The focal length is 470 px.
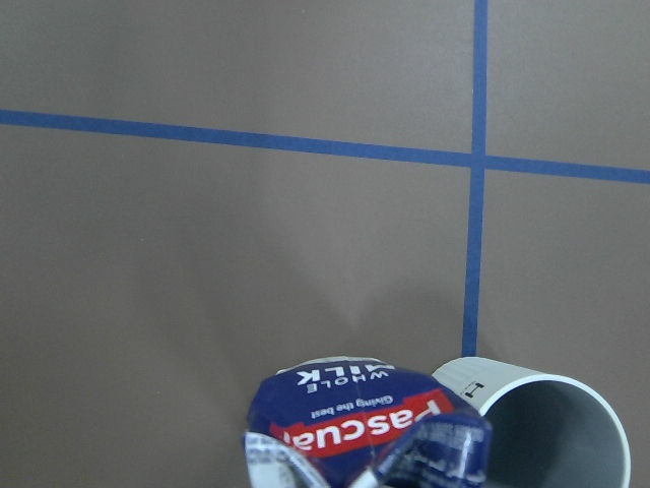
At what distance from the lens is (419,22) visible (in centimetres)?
34.1

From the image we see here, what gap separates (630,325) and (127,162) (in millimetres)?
364

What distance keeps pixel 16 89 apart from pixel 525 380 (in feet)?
1.182

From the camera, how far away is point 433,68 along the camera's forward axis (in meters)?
0.338

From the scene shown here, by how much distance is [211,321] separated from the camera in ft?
1.020

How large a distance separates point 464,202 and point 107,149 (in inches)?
9.71

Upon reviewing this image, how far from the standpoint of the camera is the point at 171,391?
30.5 centimetres

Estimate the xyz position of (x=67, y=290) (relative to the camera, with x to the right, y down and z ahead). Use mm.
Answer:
(-168, 28, 307)

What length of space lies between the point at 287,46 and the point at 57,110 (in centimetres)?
16.3

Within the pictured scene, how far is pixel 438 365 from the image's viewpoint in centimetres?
31.7

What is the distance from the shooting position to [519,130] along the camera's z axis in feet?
1.107

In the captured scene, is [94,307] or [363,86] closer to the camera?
[94,307]

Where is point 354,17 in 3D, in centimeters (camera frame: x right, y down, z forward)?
(2.1, -16.4, 33.8)

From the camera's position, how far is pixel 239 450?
0.996 feet

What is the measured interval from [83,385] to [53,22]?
247mm

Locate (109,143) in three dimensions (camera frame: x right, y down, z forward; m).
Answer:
(-0.146, -0.069, 0.318)

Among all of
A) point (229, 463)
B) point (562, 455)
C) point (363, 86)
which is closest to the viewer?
point (562, 455)

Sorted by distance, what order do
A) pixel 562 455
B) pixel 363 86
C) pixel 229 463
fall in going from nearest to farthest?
pixel 562 455 < pixel 229 463 < pixel 363 86

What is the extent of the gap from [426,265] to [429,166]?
70 mm

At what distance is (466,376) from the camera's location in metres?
0.265

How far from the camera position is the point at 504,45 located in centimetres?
34.3

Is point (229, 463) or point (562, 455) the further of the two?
point (229, 463)
